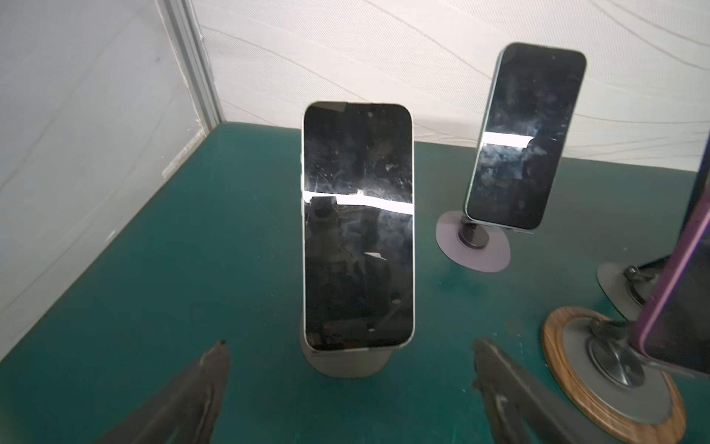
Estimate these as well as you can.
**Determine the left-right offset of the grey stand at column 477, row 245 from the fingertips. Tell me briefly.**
Just about 0.144 m right.

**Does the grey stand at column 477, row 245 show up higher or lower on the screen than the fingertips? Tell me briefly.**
The grey stand at column 477, row 245 is higher in the frame.

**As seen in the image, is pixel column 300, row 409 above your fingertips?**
No.

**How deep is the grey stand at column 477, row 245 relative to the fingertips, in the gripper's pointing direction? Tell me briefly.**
Roughly 0.172 m ahead of the tips.

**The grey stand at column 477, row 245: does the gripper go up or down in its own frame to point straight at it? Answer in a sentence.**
Move down.

